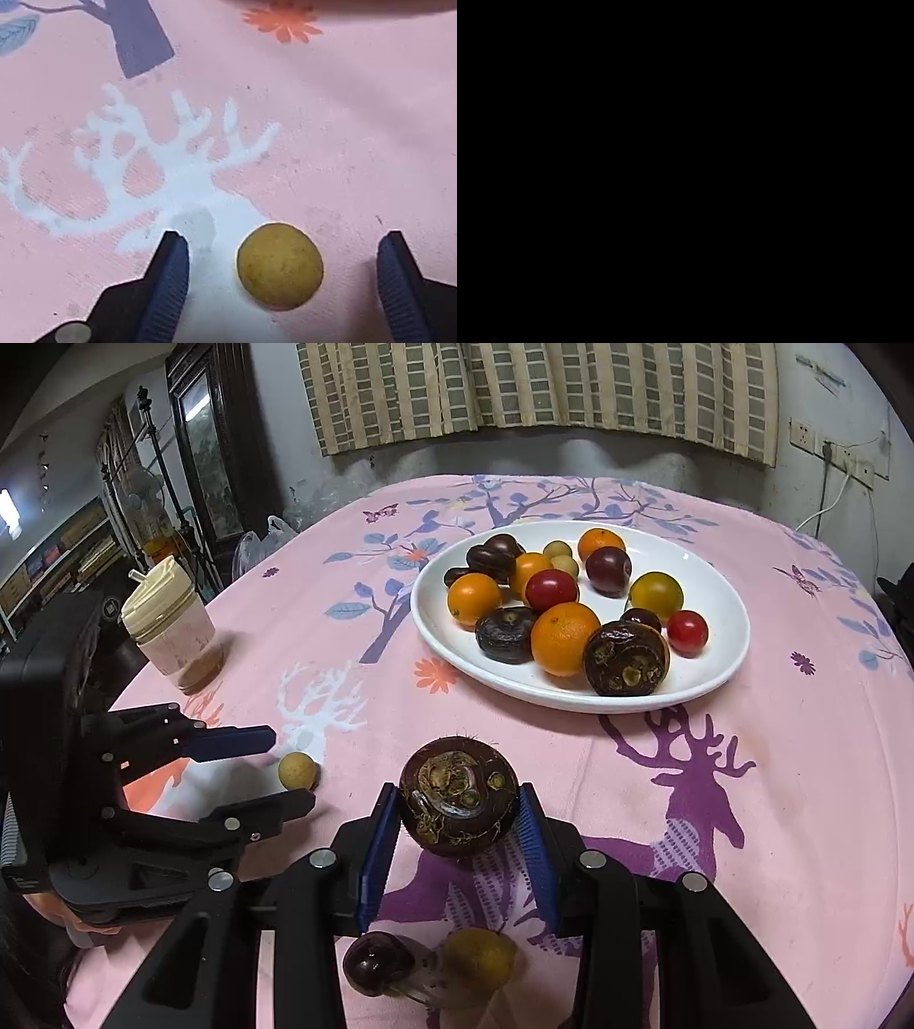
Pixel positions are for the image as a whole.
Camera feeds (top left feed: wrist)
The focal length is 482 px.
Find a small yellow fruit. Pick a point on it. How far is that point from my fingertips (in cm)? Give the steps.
Where the fingertips would meet: at (280, 251), depth ≈ 13.1 cm
Small yellow fruit: at (280, 265), depth ≈ 12.0 cm
Forward = object depth − fingertip depth = 12.0 − 13.1 = -1.1 cm
Right of the fingertips ≈ 0.0 cm
Down from the fingertips ≈ 0.1 cm
Total distance = √(forward² + right² + down²) = √((-1.1)² + 0.0² + 0.1²) = 1.1 cm
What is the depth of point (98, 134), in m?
0.168
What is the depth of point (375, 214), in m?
0.145
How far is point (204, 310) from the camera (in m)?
0.129
